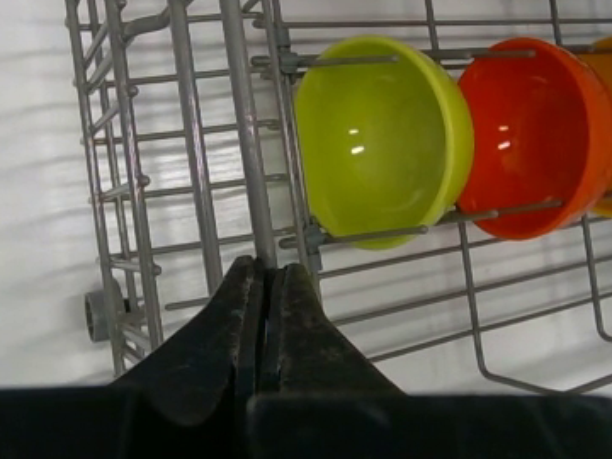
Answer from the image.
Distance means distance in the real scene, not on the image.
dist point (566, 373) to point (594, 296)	5.9 cm
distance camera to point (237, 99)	14.7 cm
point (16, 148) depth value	34.0 cm
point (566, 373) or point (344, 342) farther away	point (566, 373)
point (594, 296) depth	48.7 cm
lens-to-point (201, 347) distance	9.5 cm
